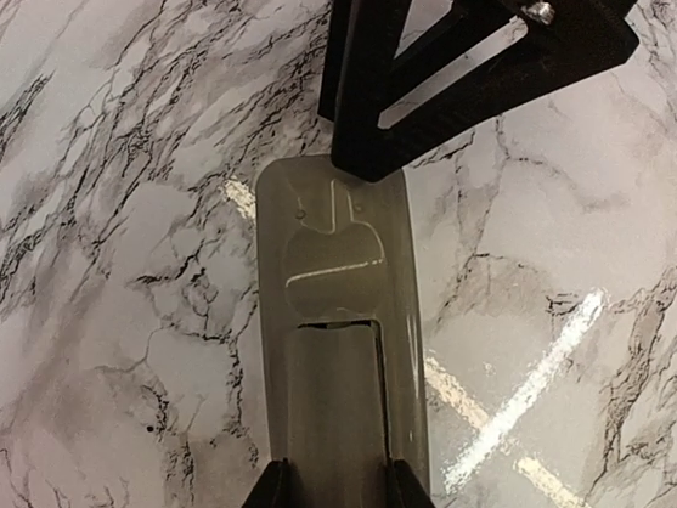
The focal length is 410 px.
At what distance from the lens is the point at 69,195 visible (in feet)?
0.51

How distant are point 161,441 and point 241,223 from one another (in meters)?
0.09

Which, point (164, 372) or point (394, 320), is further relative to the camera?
point (164, 372)

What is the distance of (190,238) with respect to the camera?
0.15 metres

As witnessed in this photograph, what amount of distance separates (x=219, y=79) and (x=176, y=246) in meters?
0.07

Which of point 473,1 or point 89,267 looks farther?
point 89,267

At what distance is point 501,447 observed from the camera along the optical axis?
0.12m

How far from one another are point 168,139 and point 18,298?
0.10m

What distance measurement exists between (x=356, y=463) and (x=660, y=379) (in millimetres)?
129

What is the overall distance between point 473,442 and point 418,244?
0.07m

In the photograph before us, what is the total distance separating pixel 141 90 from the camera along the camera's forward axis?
16.0 centimetres

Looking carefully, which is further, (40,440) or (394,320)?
(40,440)

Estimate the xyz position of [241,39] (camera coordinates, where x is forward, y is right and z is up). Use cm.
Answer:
(16.1, -4.3, 9.5)

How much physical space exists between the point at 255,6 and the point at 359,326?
152mm

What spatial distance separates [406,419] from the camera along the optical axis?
111 mm

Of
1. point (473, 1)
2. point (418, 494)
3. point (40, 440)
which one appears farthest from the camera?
point (40, 440)

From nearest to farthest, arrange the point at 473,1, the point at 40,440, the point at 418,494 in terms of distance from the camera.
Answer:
the point at 418,494 → the point at 473,1 → the point at 40,440

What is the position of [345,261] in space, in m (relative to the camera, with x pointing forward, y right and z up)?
(0.117, 0.002, -0.002)

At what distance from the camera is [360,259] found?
0.383 feet

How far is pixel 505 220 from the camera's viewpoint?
0.14 metres

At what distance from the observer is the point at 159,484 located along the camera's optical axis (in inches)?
5.10

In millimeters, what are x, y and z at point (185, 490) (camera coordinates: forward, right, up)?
(129, -57, -88)

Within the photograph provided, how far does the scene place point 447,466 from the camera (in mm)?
125
